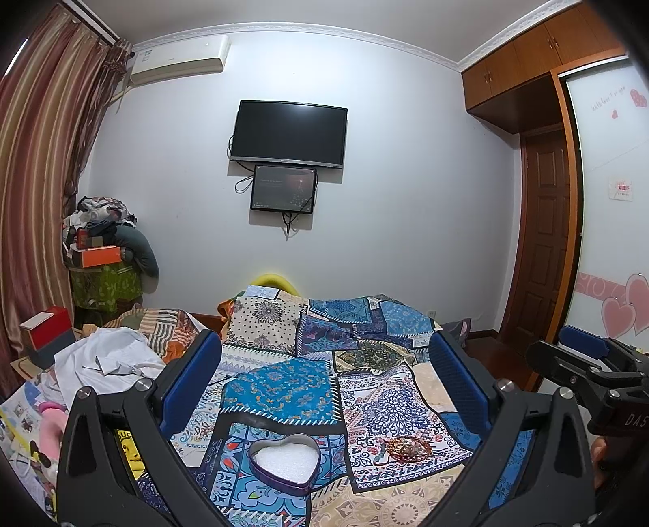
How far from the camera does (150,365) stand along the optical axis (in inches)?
24.33

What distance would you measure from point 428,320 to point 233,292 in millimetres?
1280

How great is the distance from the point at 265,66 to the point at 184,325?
179.8 centimetres

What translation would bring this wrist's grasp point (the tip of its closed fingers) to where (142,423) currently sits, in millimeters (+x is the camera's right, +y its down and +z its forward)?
(-53, 12, -85)

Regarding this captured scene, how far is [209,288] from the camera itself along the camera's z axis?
1.618 meters

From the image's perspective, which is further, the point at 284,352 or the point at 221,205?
the point at 221,205

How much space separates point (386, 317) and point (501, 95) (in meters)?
1.812

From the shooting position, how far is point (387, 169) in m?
1.640

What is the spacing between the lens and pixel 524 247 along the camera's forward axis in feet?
5.572

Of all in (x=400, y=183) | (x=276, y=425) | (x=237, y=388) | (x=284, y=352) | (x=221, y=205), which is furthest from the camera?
(x=400, y=183)

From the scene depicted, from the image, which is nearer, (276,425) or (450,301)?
(276,425)

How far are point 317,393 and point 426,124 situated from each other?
1946 millimetres

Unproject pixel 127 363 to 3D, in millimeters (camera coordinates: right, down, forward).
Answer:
(-640, 331, 567)

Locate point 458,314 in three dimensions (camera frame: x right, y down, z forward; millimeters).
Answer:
(1173, 465, 1935)

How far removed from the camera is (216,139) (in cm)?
145.3

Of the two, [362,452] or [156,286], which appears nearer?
[362,452]

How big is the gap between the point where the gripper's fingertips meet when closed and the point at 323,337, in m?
0.740

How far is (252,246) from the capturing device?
161.6 cm

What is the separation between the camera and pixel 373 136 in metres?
1.589

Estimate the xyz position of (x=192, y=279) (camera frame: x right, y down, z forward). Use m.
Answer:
(-0.943, 0.131, 1.590)

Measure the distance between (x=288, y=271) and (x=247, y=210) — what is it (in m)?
0.494

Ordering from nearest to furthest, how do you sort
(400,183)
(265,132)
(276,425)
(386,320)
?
(276,425)
(386,320)
(265,132)
(400,183)

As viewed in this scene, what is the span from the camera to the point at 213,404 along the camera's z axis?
367 mm

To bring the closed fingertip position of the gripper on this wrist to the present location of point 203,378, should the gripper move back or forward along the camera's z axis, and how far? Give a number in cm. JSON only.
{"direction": "back", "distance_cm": 4.3}

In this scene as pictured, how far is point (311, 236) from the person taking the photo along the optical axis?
1.655m

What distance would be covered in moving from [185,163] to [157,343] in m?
1.229

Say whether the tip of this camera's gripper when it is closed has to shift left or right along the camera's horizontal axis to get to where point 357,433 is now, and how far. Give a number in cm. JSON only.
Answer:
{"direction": "right", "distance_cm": 5.1}
